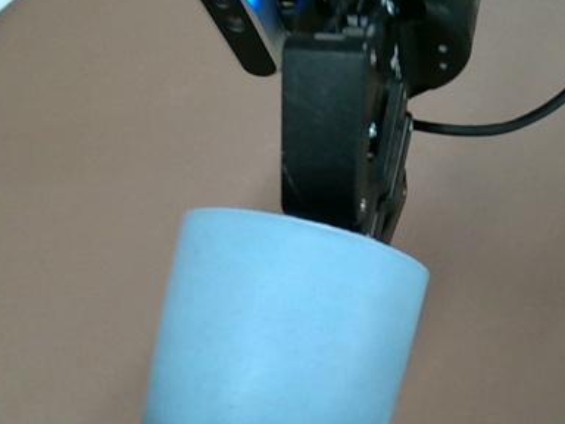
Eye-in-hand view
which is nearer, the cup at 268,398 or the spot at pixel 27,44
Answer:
the cup at 268,398
